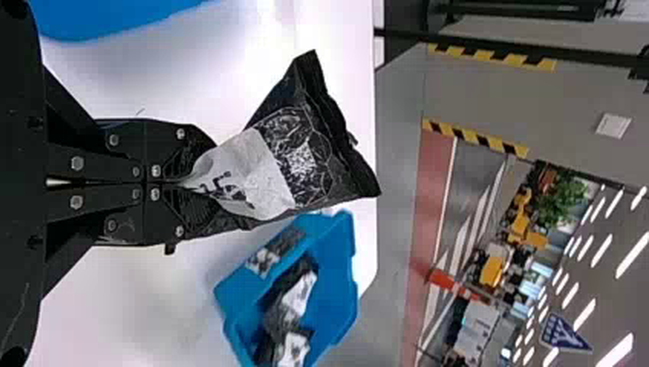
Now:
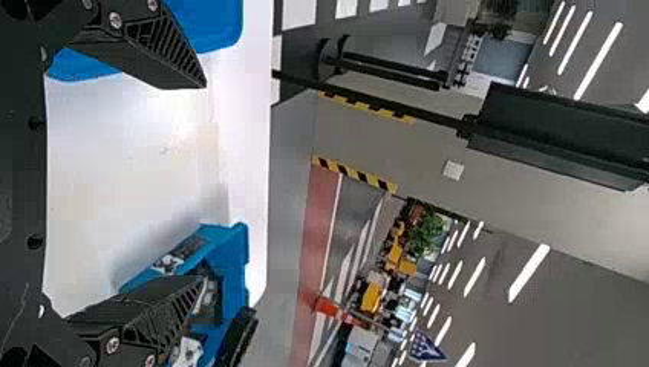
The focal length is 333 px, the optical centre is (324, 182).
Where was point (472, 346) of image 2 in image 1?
[628, 337]
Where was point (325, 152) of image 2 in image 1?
[437, 115]
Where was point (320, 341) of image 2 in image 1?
[435, 311]
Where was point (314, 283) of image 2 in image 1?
[427, 253]
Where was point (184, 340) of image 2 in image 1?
[289, 337]
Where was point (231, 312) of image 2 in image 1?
[339, 307]
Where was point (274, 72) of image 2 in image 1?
[377, 30]
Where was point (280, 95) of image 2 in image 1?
[385, 56]
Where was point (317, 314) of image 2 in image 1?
[431, 285]
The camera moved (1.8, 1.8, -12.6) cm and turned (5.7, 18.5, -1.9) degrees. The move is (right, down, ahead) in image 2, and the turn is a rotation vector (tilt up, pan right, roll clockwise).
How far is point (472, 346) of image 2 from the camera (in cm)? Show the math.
In image 1: (628, 337)
Lens distortion: small
Corrected for the turn = (628, 337) rotated by (-5.7, -18.5, 1.9) degrees = (476, 351)
Disparity in y = 351 - 346 = 5 px, too small to triangulate
Estimated depth ~ 587.4 cm
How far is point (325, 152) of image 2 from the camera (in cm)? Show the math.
In image 1: (437, 115)
Lens distortion: small
Corrected for the turn = (437, 115) rotated by (-5.7, -18.5, 1.9) degrees = (326, 154)
Disparity in y = 154 - 152 = 2 px, too small to triangulate
Estimated depth ~ 287.4 cm
